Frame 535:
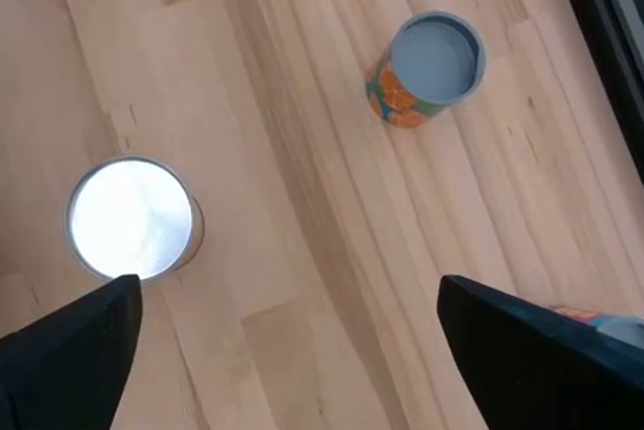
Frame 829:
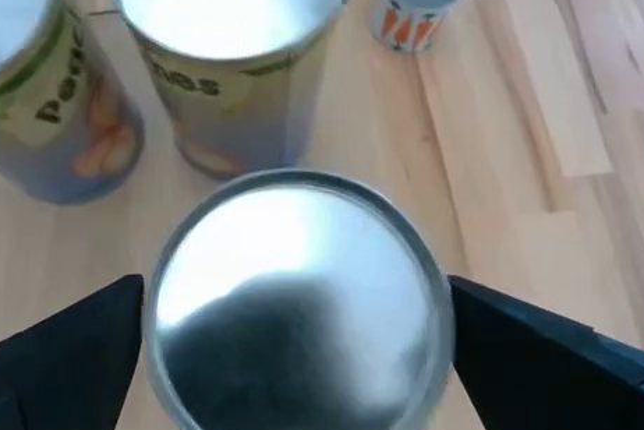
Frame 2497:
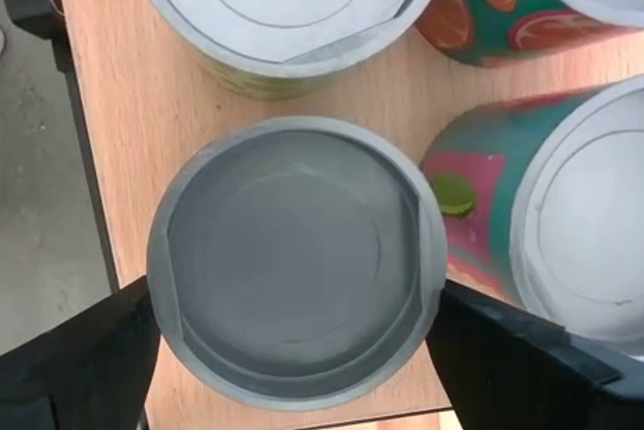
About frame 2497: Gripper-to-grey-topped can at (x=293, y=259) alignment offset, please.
Left by 0.2 cm / up by 1.1 cm
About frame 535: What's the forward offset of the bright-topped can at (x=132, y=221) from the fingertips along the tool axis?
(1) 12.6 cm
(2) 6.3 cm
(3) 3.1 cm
(1) 12.6 cm
